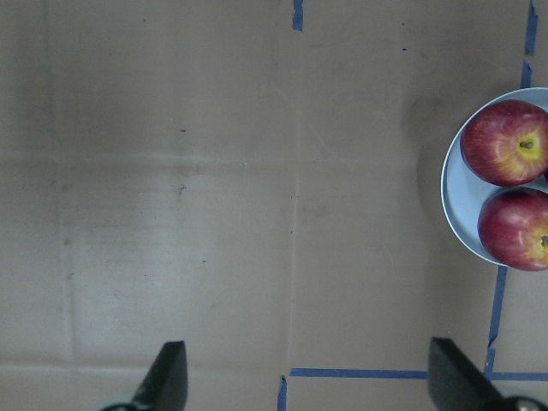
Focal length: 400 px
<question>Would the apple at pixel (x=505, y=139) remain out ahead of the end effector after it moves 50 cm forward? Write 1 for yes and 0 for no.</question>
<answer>0</answer>
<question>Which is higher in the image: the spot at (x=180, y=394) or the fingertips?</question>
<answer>the fingertips</answer>
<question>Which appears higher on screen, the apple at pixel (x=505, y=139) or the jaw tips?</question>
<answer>the apple at pixel (x=505, y=139)</answer>
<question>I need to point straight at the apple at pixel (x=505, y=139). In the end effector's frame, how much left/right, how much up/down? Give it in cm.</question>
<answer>right 18.5 cm and up 9.7 cm</answer>
